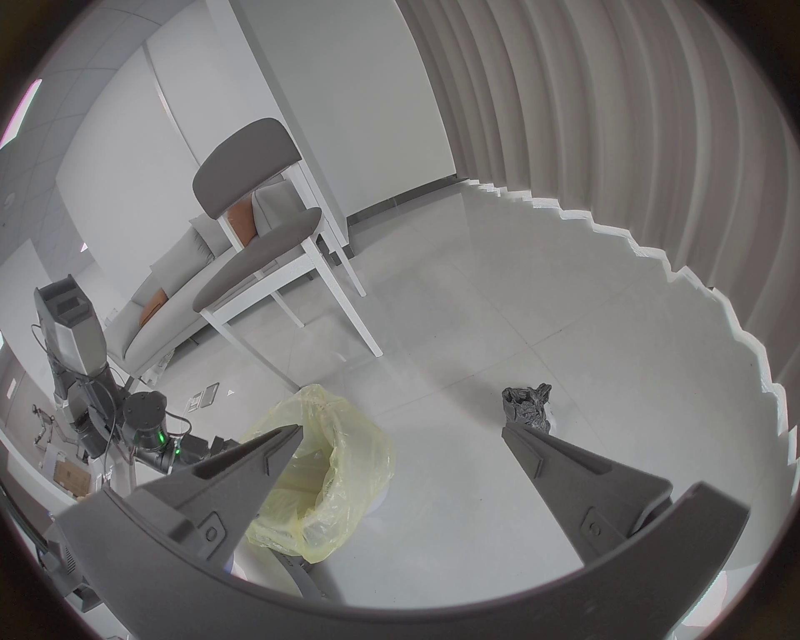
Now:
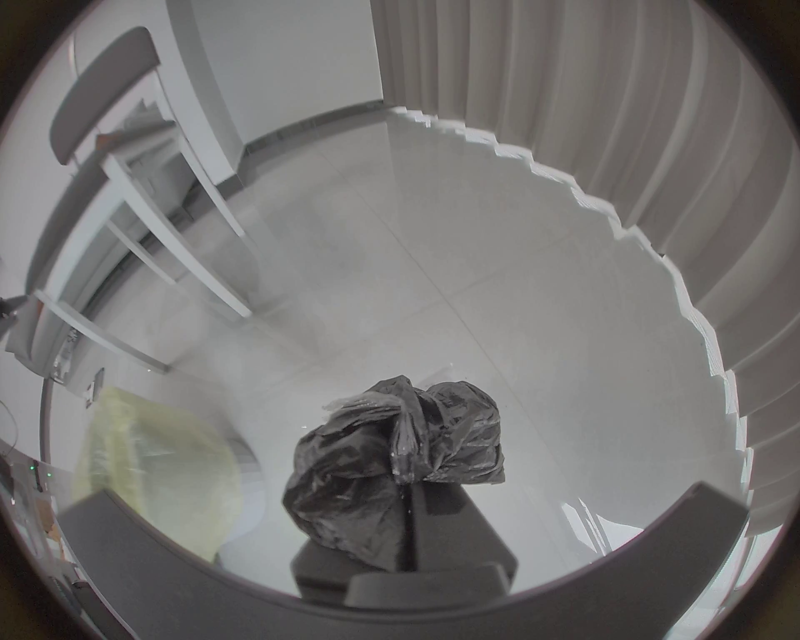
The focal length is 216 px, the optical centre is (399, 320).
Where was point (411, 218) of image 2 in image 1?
[499, 285]
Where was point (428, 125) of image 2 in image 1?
[498, 195]
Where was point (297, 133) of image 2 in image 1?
[387, 206]
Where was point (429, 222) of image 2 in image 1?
[514, 287]
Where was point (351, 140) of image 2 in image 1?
[437, 214]
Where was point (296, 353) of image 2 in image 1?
[419, 383]
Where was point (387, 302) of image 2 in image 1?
[487, 349]
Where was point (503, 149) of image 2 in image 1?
[566, 213]
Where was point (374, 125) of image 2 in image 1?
[451, 197]
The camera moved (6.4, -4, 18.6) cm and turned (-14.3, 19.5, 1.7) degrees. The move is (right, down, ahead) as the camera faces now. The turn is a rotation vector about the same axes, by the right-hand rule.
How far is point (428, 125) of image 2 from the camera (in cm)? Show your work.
Match in image 1: (498, 195)
Lens distortion: too large to triangulate
Depth by eye ~ 104.8 cm
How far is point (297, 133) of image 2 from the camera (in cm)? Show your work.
Match in image 1: (387, 206)
Lens distortion: too large to triangulate
Depth by eye ~ 126.2 cm
